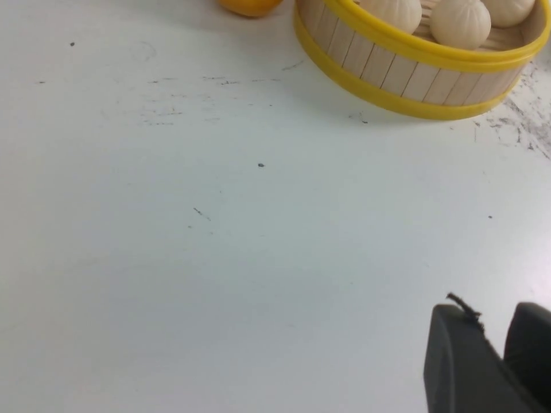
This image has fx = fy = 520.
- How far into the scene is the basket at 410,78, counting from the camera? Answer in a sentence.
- The z-distance from the camera to the basket at 410,78 is 40.3 centimeters.
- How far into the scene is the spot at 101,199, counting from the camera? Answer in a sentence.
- The z-distance from the camera to the spot at 101,199 is 33.4 centimeters.
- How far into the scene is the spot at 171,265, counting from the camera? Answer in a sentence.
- The z-distance from the camera to the spot at 171,265 is 31.6 centimeters.
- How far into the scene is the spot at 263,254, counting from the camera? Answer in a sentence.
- The z-distance from the camera to the spot at 263,254 is 33.2 centimeters.
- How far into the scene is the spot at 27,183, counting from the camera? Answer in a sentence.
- The z-distance from the camera to the spot at 27,183 is 33.1 centimeters.
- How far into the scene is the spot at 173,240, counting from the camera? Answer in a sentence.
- The z-distance from the camera to the spot at 173,240 is 32.7 centimeters.
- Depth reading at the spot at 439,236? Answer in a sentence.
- From the viewpoint of this photo, the spot at 439,236 is 36.8 centimeters away.
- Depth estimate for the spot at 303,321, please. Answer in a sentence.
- From the lens, the spot at 303,321 is about 31.1 centimeters away.
